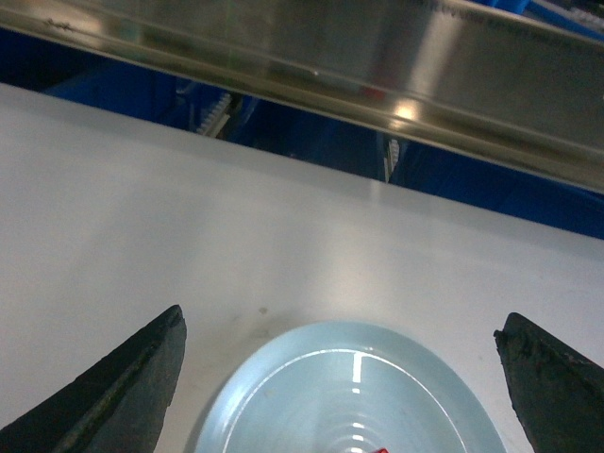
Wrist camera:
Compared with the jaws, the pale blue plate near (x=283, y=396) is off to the left.
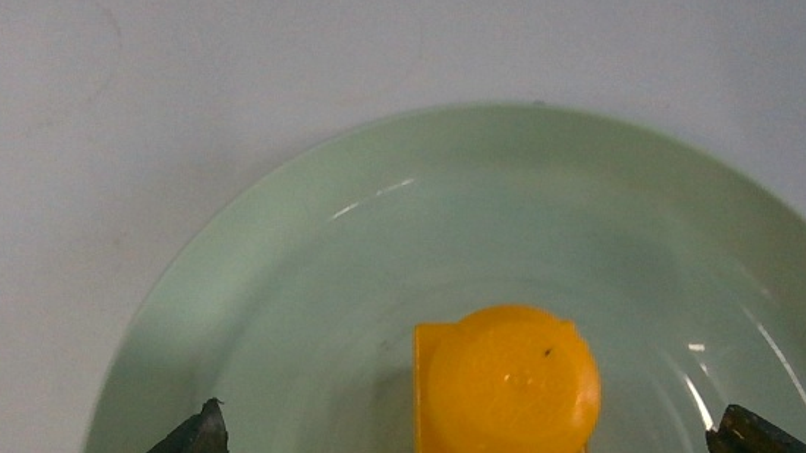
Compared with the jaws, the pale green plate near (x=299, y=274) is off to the left.
